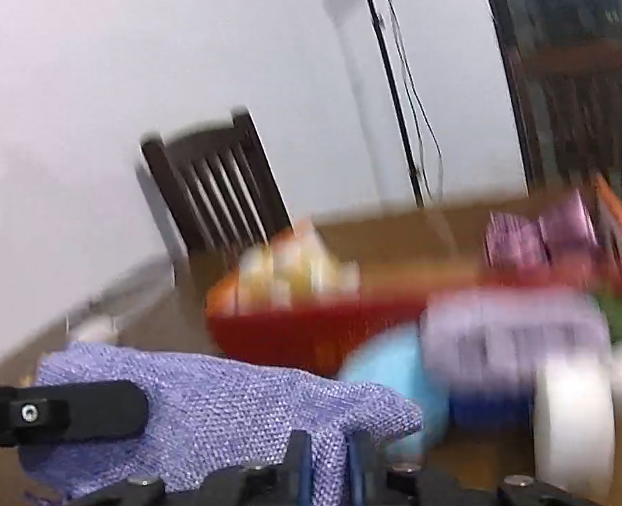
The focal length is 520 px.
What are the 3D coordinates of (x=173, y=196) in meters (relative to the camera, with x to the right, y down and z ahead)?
(-0.271, -0.116, 1.001)

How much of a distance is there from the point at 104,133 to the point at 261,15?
2.597 feet

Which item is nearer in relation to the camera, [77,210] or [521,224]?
[521,224]

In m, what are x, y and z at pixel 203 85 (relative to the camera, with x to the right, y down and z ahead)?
(-0.267, -0.421, 1.226)

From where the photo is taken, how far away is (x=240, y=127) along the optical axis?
1276mm

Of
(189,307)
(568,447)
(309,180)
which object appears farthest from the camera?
(309,180)

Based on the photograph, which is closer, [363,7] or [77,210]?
[77,210]

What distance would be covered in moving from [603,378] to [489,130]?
183.4cm

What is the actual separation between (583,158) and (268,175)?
2.702 ft

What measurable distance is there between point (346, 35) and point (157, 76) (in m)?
1.094

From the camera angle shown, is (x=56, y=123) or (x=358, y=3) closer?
(x=56, y=123)

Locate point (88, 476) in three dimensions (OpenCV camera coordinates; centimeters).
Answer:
(-8.9, 8.4, 17.5)

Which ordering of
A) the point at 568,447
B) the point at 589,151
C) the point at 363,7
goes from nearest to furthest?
the point at 568,447, the point at 589,151, the point at 363,7

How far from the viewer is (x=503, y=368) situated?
24.1cm

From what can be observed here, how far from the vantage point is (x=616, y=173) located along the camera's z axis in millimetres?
1198

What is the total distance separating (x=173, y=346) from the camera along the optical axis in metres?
0.543

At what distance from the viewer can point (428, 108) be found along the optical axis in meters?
1.925

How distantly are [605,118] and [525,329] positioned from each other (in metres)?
1.168

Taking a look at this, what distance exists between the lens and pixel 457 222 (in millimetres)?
536

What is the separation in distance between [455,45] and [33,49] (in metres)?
1.503

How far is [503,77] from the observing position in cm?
178.9

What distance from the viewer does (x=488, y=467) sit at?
0.832ft

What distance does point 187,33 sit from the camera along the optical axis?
1.180 meters
